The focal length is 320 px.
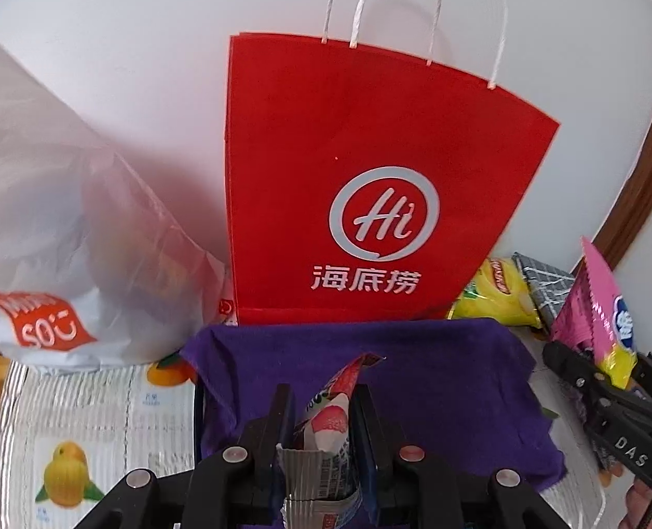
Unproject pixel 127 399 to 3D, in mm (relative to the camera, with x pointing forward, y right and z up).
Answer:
(232, -183, -117)

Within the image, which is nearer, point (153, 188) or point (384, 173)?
point (384, 173)

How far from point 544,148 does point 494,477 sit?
23.2cm

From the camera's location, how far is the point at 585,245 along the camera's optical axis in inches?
5.73

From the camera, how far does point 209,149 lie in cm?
28.1

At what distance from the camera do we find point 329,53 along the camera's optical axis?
0.472 feet

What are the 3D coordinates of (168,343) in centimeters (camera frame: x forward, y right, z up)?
(25.3, -14.0, -6.6)

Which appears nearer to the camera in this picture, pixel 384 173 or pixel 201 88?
pixel 384 173

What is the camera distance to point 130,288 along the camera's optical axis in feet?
0.63

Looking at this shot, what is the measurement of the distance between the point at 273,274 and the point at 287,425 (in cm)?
17.3

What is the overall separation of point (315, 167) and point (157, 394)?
234mm

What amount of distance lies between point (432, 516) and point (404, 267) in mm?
228

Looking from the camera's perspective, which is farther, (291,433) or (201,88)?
(201,88)

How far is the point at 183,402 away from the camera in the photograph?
244mm

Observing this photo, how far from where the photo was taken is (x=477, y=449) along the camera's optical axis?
24.6 centimetres

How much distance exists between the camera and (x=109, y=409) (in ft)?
0.72

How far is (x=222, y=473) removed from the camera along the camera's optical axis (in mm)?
60

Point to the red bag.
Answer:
(357, 185)
